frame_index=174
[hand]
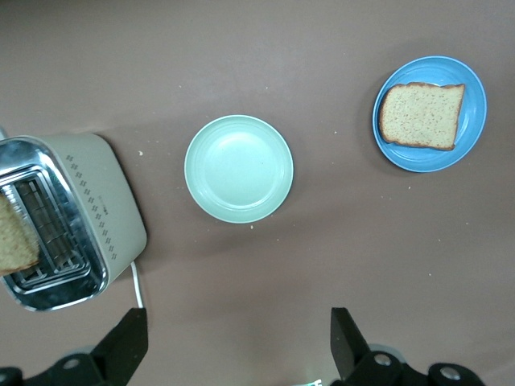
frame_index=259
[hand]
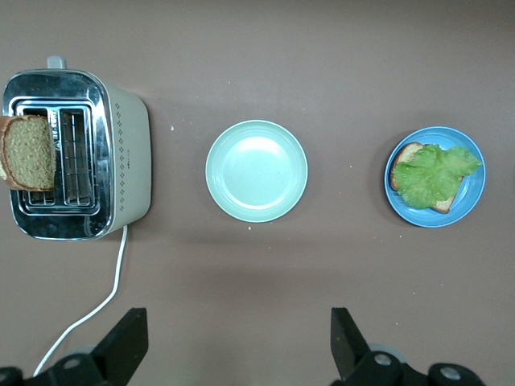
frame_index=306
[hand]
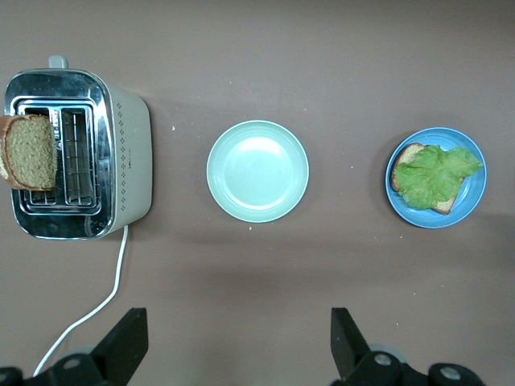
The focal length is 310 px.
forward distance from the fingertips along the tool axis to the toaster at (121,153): 324 mm
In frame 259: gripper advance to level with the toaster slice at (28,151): 276 mm
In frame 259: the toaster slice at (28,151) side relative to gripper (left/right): left
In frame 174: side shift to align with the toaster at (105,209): 232 mm left
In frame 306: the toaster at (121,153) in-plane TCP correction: 203 mm left, then 99 mm up
